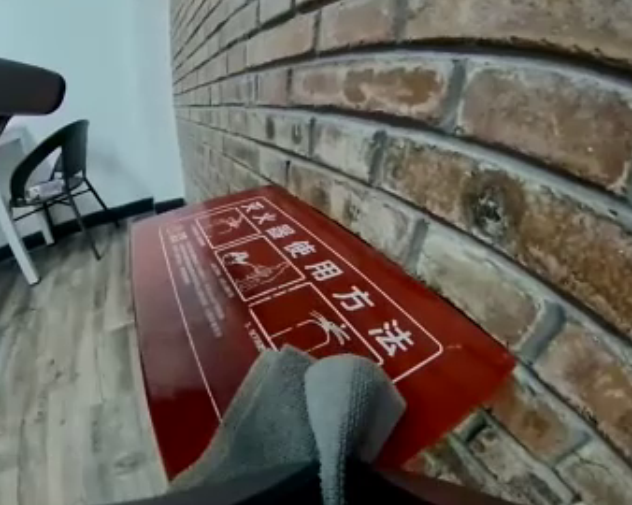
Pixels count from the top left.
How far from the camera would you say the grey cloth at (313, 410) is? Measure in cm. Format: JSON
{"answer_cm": 9.8}
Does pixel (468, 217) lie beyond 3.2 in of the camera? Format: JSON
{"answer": true}
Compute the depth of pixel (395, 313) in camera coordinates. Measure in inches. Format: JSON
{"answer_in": 6.8}
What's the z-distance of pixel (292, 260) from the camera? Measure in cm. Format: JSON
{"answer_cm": 22.5}
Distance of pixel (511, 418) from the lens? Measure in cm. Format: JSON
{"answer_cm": 15.7}
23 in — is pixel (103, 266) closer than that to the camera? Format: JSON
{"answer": false}
